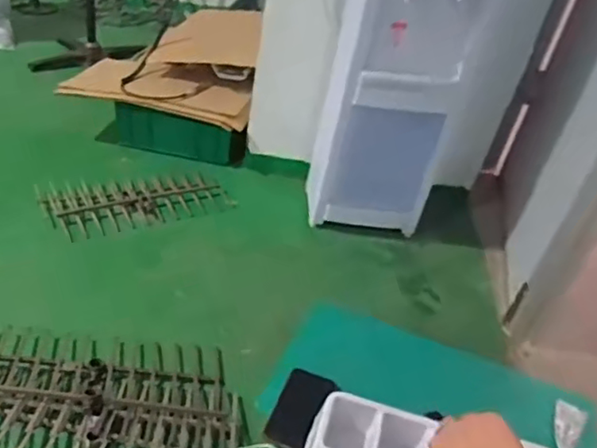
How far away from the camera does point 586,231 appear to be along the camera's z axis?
4.153 ft

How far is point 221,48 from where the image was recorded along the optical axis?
1.941 metres

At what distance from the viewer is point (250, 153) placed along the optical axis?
1.775 m

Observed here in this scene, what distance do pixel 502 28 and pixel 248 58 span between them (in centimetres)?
74.9

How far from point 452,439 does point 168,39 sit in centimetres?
168.4

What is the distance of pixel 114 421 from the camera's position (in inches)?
37.29

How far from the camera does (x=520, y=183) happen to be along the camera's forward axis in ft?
5.859

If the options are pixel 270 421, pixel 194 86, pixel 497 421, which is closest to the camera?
pixel 497 421

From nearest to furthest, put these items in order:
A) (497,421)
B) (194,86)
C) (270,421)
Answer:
(497,421) → (270,421) → (194,86)

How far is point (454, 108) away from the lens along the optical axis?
1485mm

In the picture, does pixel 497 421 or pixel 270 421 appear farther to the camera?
pixel 270 421

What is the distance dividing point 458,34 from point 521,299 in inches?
22.06

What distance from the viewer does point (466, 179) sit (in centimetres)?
177.3

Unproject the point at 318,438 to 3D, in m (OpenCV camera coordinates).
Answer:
(0.021, 0.245, 0.663)

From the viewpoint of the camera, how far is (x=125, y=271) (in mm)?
1358

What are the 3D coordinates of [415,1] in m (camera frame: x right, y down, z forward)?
(0.211, -0.429, 1.324)

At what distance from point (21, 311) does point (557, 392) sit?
101.7cm

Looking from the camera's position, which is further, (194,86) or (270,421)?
(194,86)

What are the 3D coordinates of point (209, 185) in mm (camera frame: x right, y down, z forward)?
(-264, -106, 1703)

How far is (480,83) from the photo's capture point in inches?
58.86

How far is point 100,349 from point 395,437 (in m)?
0.654

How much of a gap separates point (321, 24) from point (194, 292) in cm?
75.5
